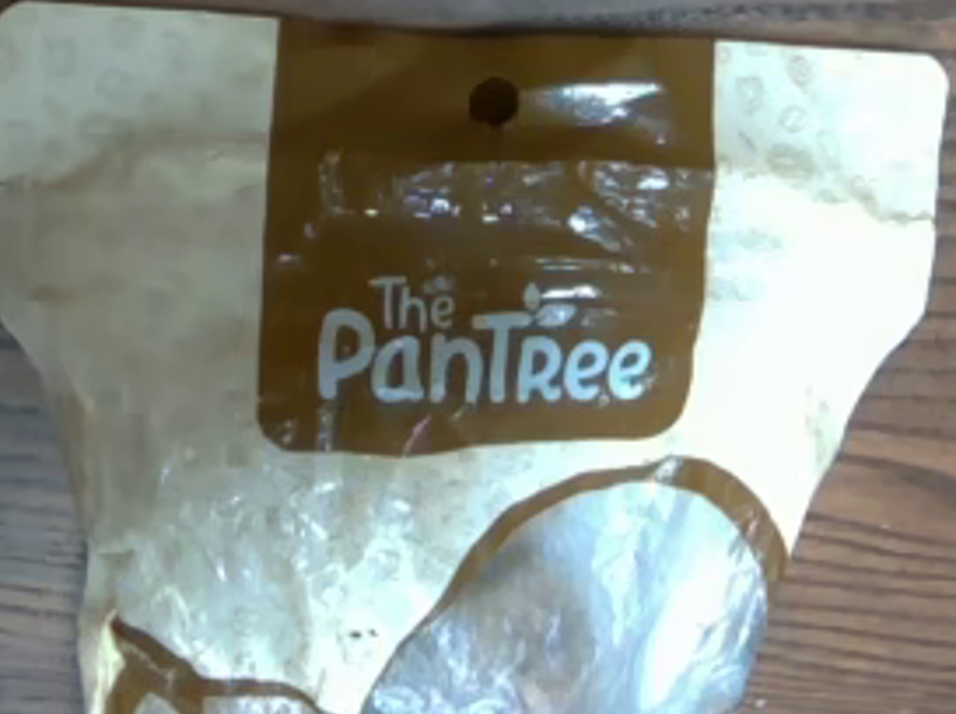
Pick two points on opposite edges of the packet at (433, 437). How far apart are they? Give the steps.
True size ~ 13.6 cm
Edges: (58, 417), (831, 459)
Apparent size = sqrt((831 - 58)**2 + (459 - 417)**2) = 774 px
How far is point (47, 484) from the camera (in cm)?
21.0
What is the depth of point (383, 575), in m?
0.182
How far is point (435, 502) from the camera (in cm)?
18.0
